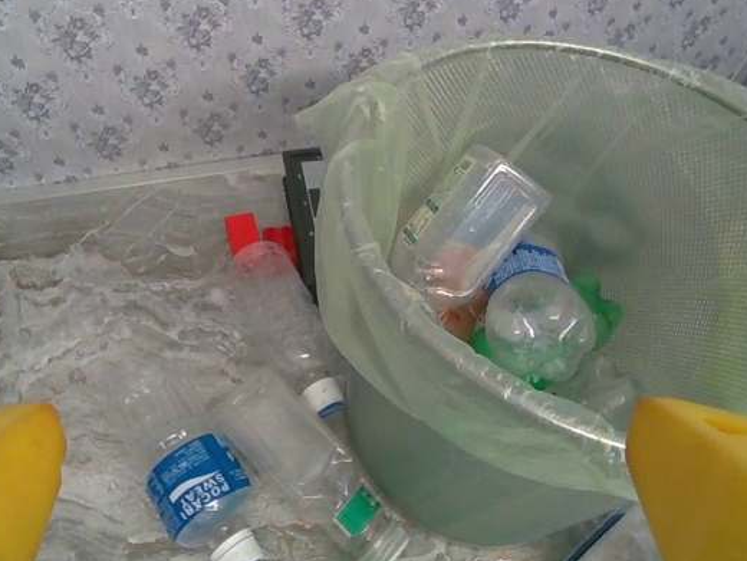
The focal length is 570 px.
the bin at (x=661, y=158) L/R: Right
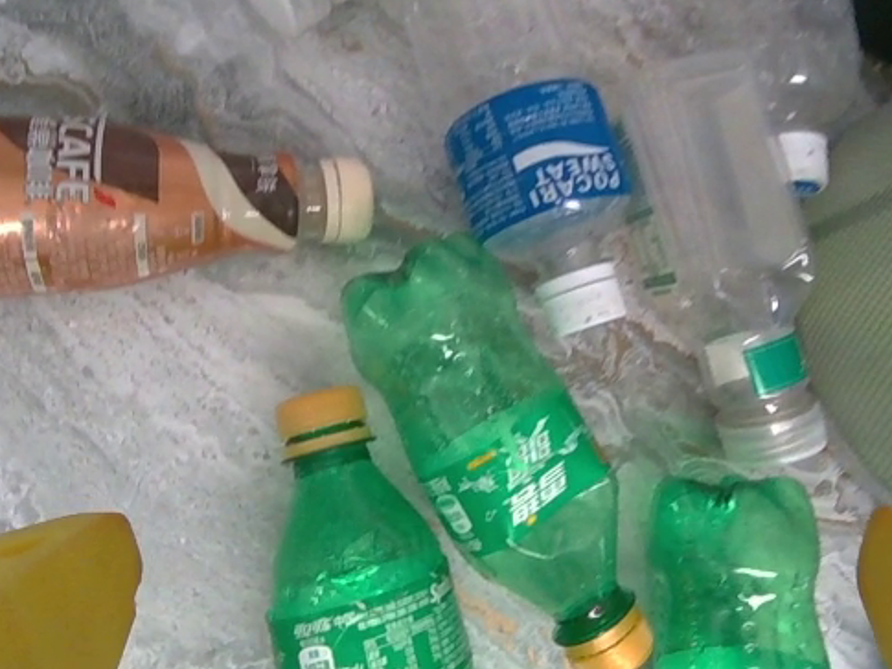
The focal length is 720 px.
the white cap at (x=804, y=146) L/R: Right
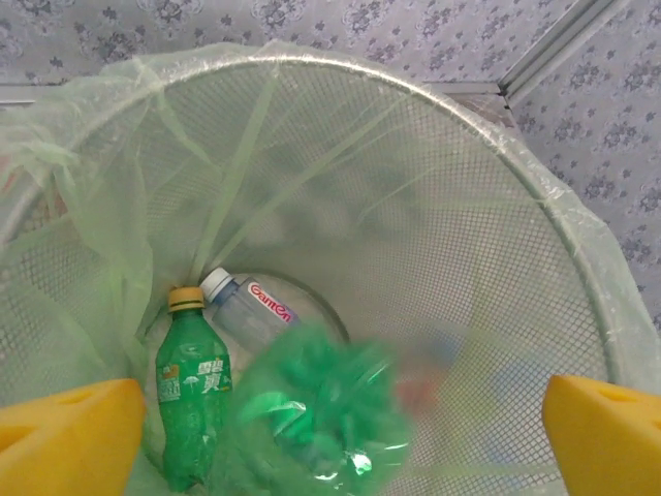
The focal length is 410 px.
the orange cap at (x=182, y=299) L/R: Left
